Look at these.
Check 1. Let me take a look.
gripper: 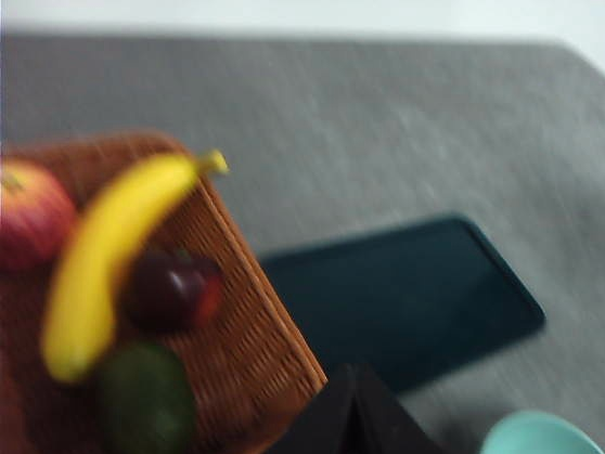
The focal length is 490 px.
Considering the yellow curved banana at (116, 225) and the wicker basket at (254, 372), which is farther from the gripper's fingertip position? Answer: yellow curved banana
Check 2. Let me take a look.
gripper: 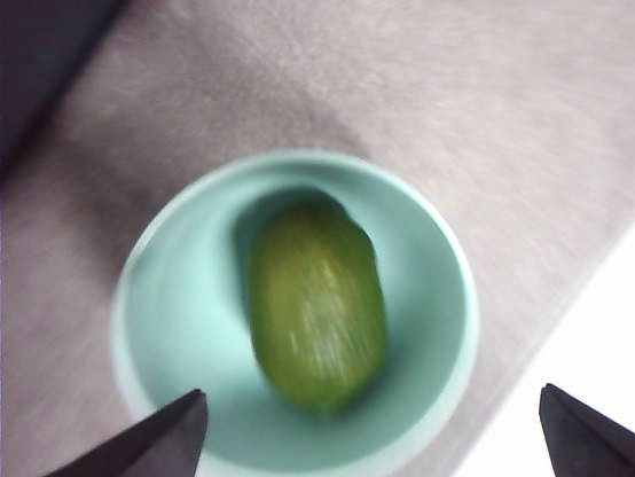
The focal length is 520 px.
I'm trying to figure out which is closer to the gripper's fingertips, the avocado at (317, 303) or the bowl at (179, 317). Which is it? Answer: avocado
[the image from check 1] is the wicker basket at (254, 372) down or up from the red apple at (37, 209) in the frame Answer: down
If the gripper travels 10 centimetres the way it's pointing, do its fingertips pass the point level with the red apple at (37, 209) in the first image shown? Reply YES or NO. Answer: NO.
